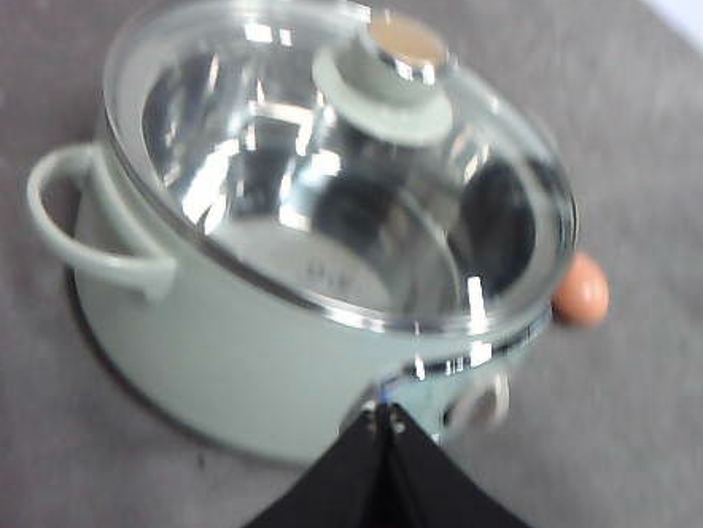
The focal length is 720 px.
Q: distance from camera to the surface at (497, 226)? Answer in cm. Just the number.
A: 41.8
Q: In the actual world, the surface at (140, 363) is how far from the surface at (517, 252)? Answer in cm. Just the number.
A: 19.9
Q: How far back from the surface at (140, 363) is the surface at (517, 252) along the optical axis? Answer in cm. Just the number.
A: 5.1
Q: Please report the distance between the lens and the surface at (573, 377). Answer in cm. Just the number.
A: 49.6
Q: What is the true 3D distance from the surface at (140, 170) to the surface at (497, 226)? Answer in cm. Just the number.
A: 21.3
